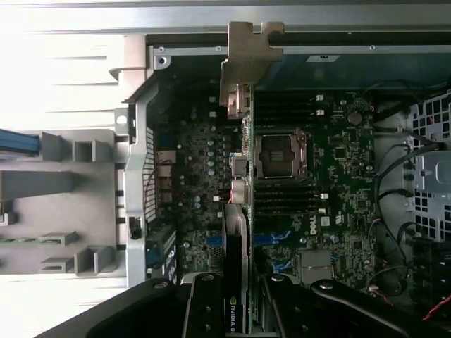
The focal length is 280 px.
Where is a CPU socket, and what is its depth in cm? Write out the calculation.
Pixel: (280, 153)
Edges: (280, 133), (280, 178)
Size in pixels = 178 - 133 = 45 px
True size: about 6.3 cm
Distance from the camera = focal length * true size / size in pixels = 280 * 6.3 / 45 = 39.2 cm
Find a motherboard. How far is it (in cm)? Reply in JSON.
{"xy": [312, 172], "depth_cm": 39.3}
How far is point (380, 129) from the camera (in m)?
0.408
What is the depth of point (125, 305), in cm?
8.6
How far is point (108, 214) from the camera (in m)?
0.403
